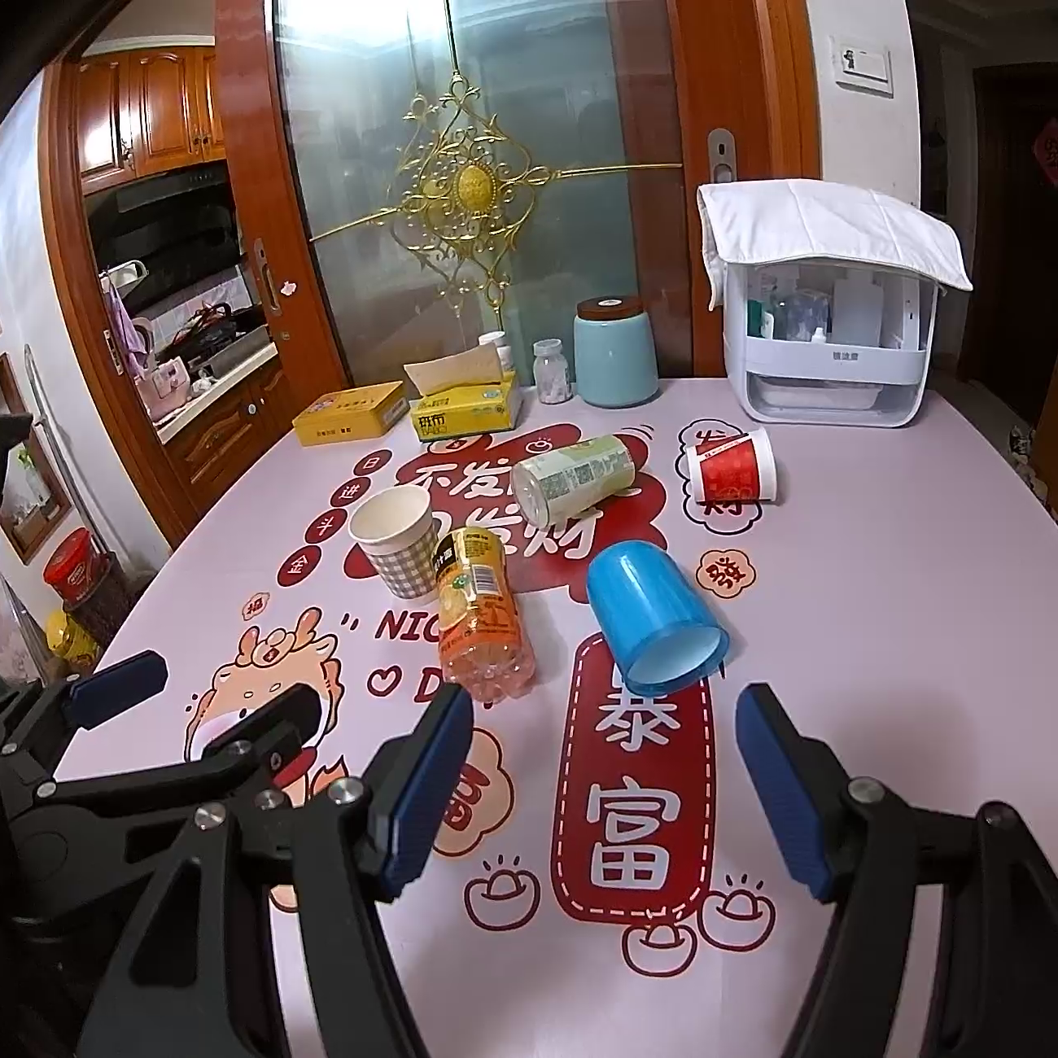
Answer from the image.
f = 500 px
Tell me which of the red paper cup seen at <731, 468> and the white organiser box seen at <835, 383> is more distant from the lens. The white organiser box
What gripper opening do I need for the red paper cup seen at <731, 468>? About 0.079 m
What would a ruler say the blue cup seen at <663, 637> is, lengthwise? About 0.111 m
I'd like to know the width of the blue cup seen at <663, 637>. About 0.067 m
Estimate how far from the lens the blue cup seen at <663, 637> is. About 0.290 m
